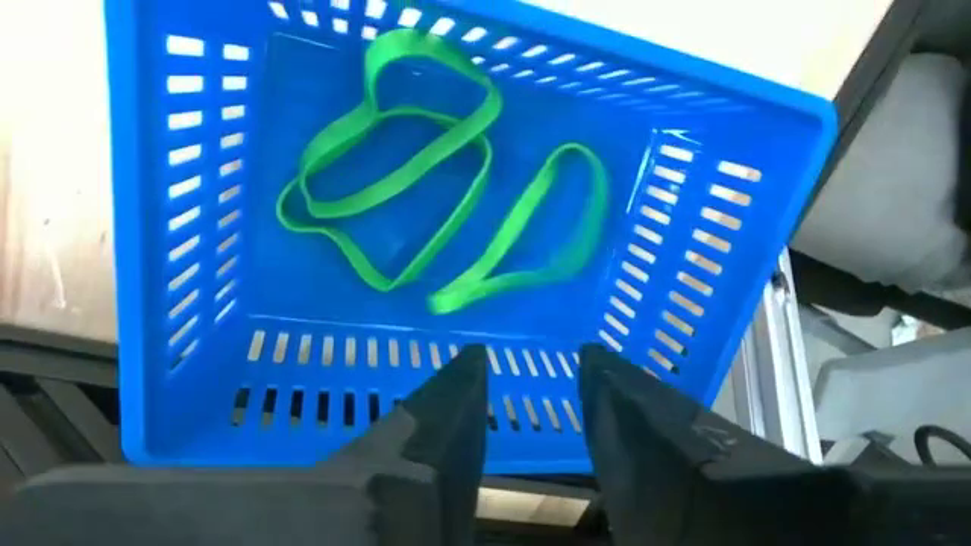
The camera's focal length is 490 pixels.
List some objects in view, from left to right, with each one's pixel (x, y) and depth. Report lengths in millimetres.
blue plastic basket: [245, 340], 150 mm
green elastic band: [342, 134], 138 mm

